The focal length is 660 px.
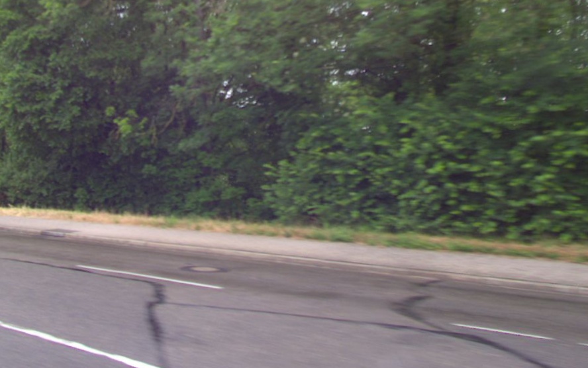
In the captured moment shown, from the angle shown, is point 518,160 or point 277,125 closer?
point 518,160

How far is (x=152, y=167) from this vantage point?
22.4 m

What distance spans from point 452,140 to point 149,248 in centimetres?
646

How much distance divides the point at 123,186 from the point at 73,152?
2.55 metres

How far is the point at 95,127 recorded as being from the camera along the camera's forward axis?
21.0m

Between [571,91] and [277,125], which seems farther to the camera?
[277,125]

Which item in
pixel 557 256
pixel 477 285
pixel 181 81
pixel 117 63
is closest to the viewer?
pixel 477 285

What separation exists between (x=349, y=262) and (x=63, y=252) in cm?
550

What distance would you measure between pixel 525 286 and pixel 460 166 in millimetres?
3859

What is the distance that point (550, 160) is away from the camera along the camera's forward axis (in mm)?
13216

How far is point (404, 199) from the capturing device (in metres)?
14.1

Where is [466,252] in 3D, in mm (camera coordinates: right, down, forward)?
(2960, 1172, 12512)

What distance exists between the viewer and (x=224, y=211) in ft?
70.6

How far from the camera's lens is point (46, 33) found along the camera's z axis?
1993 cm

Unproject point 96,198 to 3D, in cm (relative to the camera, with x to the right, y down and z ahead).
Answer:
(-739, 55, 2392)

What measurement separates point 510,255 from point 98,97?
1530 cm

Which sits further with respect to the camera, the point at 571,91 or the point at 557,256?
the point at 571,91

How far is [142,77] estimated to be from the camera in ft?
78.7

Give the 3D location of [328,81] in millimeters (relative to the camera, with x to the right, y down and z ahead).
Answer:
(830, -2542, 17267)

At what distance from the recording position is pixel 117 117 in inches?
799

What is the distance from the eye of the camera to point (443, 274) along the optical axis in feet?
34.4

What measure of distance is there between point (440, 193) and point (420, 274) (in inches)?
146

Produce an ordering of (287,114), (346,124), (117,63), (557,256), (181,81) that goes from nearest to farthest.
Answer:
(557,256) → (346,124) → (287,114) → (181,81) → (117,63)
